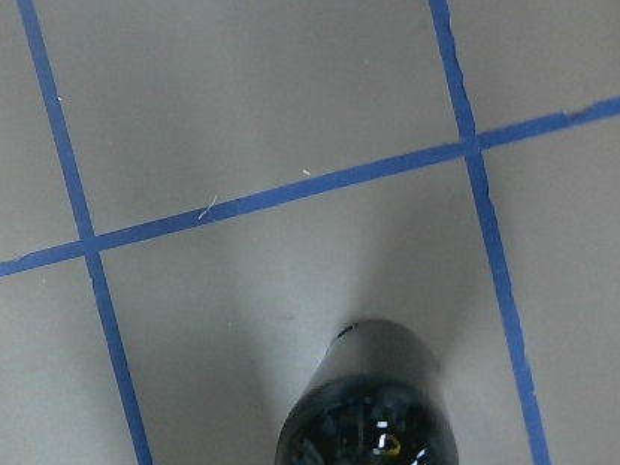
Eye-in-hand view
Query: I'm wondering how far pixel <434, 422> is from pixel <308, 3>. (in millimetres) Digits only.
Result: 257
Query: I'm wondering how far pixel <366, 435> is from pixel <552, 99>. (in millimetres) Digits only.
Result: 237
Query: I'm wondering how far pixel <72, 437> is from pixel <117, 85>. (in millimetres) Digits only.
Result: 225
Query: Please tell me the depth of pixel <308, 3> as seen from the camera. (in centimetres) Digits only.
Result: 40.7
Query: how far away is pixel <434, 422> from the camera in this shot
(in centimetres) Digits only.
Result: 26.2
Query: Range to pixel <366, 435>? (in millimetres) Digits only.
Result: 251
